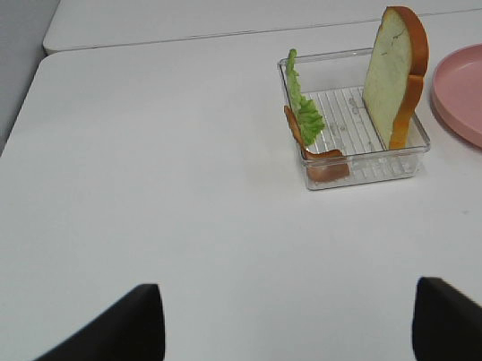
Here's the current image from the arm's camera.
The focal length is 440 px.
How far does the hand need to go straight ahead to be even with the lettuce (cm)?
42.6 cm
Tell me whether the lettuce is left or right of the end effector.
right
